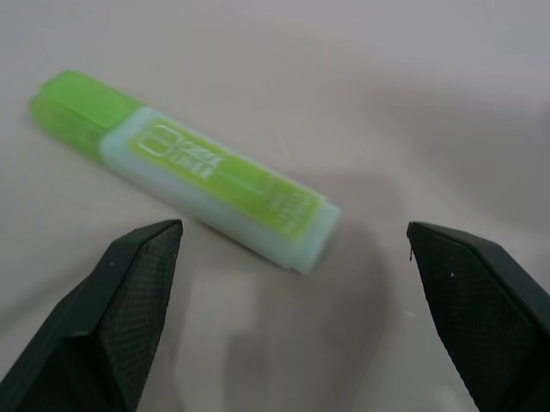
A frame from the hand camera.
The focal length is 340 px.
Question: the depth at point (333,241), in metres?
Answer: Approximately 0.111 m.

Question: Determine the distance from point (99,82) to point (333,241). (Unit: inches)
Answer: approx 4.0 in

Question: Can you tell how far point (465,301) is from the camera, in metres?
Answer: About 0.073 m.

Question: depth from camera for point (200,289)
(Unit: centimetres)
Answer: Somewhere near 10.1 cm.

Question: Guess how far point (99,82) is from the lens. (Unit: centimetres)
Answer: The camera is 12.1 cm from point (99,82).

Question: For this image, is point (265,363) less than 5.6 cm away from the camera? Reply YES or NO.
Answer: NO.

